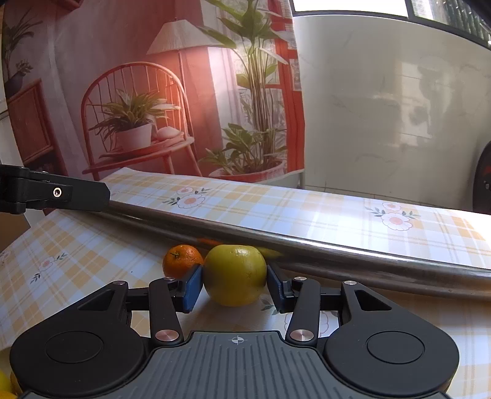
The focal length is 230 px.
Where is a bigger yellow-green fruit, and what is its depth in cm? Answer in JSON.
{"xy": [234, 270], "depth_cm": 12.6}
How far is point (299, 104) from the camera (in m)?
0.883
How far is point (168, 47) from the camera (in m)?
0.633
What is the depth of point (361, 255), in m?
0.148
